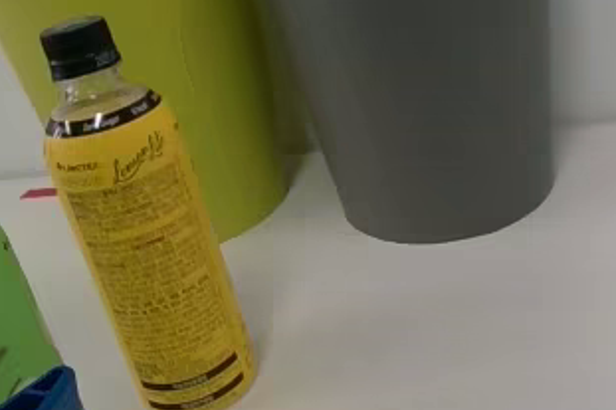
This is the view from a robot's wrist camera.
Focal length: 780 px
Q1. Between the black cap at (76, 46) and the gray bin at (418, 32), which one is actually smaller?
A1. black cap

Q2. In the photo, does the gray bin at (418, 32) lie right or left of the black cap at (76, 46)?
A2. right

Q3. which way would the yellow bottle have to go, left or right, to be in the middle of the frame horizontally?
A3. right

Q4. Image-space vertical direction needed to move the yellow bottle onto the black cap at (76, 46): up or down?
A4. up

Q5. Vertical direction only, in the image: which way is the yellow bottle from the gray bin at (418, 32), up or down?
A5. down

